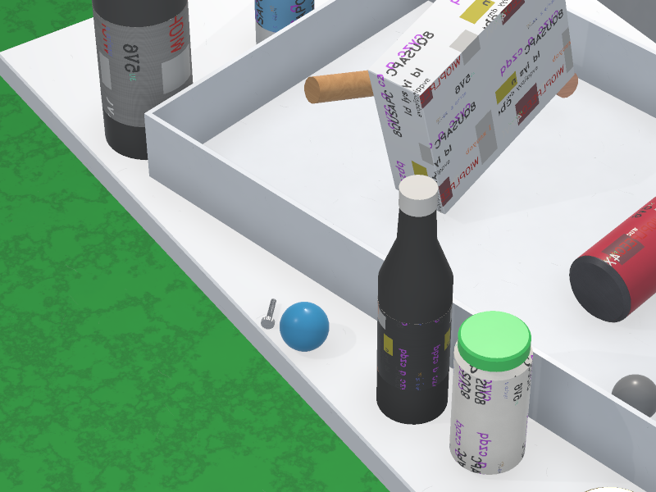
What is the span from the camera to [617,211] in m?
1.900

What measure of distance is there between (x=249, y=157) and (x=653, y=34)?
4.620 ft

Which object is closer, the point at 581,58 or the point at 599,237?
the point at 599,237

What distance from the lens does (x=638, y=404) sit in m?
1.673

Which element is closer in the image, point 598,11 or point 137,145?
point 137,145

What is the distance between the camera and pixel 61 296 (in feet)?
10.347

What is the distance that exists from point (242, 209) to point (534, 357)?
1.110 feet

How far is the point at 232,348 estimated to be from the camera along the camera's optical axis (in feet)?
10.062

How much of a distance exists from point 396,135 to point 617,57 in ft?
0.968

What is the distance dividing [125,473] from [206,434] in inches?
5.25

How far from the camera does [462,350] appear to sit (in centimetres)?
158.5

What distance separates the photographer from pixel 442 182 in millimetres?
1840

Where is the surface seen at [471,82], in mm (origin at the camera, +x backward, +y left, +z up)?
(-1804, -126, 144)

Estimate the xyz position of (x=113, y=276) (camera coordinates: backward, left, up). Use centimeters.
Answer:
(-318.7, 33.3, -4.8)

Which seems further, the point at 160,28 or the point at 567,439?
the point at 160,28

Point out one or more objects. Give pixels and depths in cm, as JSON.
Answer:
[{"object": "ball", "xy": [637, 393], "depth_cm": 167.3}]

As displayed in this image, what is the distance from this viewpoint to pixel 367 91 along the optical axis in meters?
1.874

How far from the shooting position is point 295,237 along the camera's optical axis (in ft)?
5.977
